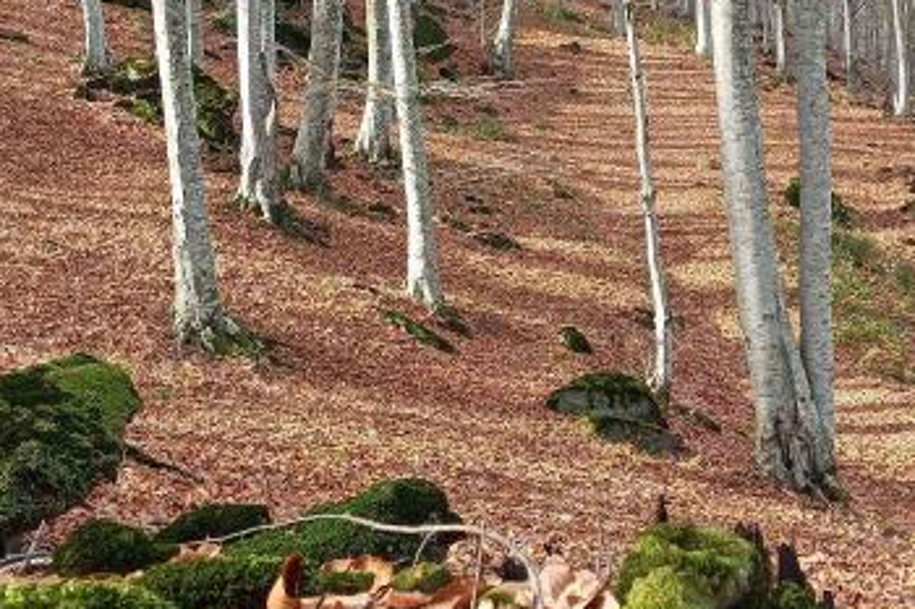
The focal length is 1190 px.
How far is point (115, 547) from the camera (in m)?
3.211
